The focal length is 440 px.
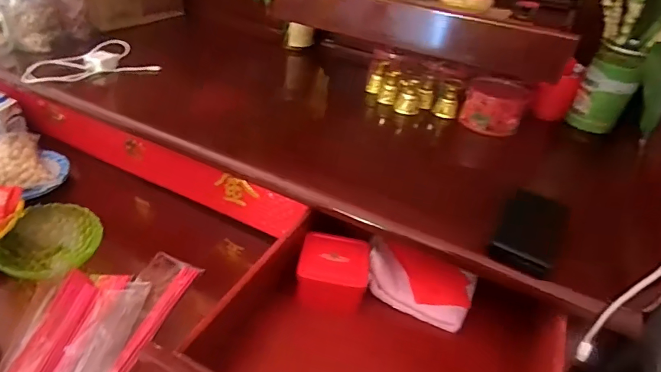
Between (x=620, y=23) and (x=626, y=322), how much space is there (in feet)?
1.596

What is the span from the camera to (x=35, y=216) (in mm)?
695

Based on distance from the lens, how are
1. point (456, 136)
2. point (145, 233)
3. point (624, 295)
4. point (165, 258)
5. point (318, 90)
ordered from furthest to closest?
point (318, 90) → point (145, 233) → point (456, 136) → point (165, 258) → point (624, 295)

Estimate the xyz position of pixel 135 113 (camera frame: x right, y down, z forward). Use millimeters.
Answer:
(-521, -192, 1127)

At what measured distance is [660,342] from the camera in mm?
889

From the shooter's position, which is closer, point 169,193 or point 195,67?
point 169,193

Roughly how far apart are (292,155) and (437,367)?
0.761 meters

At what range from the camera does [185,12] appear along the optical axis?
47.18 inches

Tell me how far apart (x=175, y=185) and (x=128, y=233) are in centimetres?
15.4

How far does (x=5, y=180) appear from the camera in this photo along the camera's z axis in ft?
2.522

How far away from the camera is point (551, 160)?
0.821m

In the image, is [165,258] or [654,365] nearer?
[165,258]

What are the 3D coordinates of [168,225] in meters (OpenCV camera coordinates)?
(-0.392, 0.096, 1.013)

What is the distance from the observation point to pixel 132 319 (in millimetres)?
598

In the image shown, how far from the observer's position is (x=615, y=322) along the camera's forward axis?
48.7 centimetres

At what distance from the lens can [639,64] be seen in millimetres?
717

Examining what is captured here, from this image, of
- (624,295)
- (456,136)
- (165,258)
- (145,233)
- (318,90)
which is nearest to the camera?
(624,295)

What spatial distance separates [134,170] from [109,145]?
2.99 inches

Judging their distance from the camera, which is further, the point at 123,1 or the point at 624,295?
the point at 123,1

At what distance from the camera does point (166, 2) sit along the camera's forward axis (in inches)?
45.03

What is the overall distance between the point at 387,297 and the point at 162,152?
62.6 centimetres

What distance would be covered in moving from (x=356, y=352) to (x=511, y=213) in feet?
1.100

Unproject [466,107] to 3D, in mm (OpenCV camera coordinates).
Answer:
(241, -138, 817)
